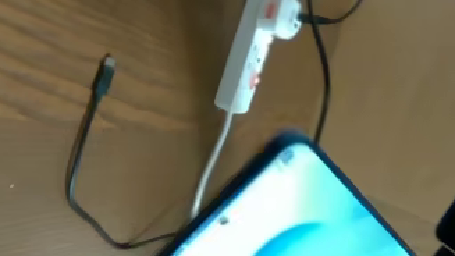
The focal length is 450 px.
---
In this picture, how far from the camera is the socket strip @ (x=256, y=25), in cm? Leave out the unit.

53.9

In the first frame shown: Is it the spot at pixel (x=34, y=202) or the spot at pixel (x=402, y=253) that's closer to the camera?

spot at pixel (x=402, y=253)

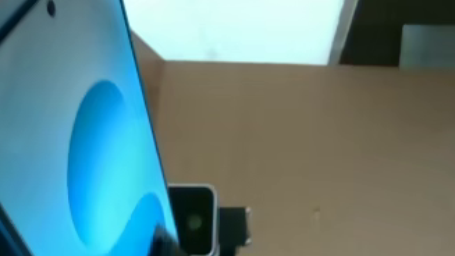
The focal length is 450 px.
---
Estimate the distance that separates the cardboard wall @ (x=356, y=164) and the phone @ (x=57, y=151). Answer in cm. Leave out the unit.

92.5

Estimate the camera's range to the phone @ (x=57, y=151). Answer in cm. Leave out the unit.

8.2

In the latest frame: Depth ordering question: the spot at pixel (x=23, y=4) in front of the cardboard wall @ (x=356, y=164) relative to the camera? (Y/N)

Y.

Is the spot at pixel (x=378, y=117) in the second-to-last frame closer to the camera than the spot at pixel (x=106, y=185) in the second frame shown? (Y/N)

N.

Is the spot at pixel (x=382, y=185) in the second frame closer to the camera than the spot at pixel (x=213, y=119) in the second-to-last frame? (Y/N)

N.

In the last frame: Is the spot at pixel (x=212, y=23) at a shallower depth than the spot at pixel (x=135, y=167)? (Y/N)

N.

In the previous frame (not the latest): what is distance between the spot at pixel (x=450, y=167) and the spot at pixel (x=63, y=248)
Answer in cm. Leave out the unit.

76.0

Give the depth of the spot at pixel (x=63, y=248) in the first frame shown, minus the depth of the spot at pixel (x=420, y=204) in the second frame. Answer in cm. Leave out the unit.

-54.0

